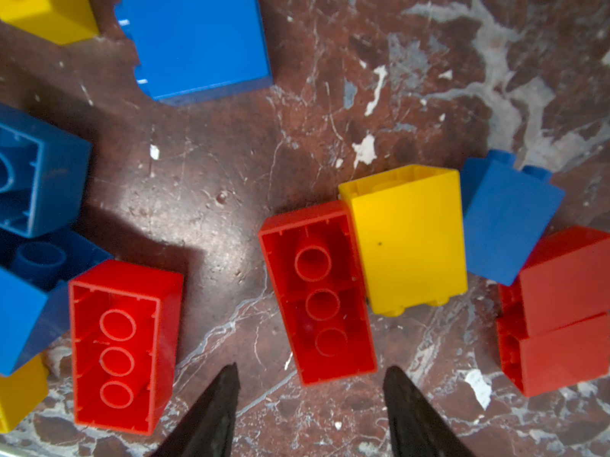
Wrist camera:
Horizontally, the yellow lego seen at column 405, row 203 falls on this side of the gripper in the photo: right
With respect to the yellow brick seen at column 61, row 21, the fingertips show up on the right side of the frame.
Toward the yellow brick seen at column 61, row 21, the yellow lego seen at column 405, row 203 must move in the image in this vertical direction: up.
